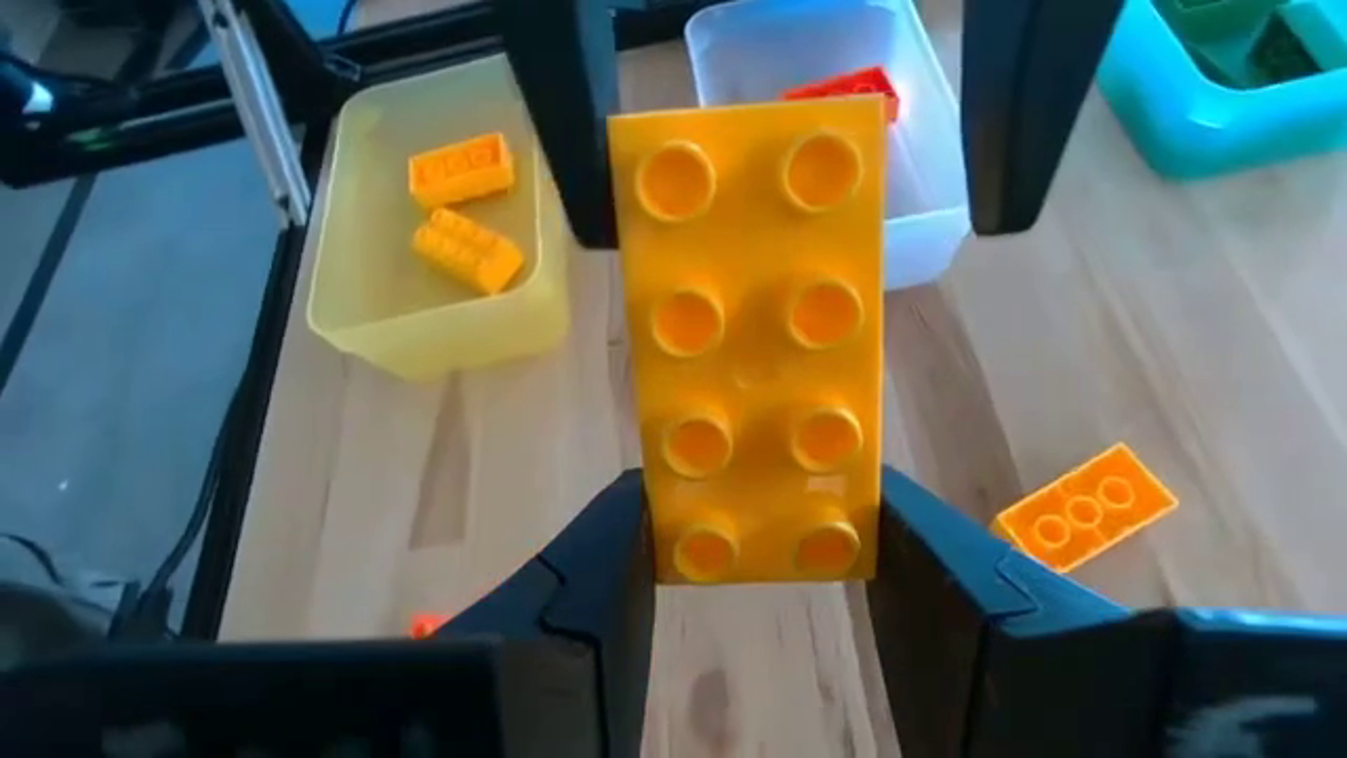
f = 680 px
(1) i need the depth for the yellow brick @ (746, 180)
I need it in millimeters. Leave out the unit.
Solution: 79
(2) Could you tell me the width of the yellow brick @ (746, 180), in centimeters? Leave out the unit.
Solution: 3.1
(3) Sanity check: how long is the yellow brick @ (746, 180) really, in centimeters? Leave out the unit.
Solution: 6.0
